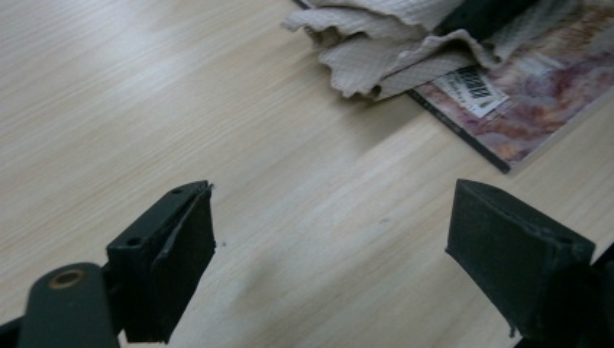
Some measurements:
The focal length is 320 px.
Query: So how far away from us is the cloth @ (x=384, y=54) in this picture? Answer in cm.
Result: Approx. 15.3cm
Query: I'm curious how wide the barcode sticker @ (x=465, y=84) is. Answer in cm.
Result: Approx. 2.6cm
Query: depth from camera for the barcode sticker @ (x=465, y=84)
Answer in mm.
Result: Approx. 147mm
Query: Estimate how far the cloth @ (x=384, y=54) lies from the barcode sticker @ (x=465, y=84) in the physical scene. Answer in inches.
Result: Approx. 1.6in
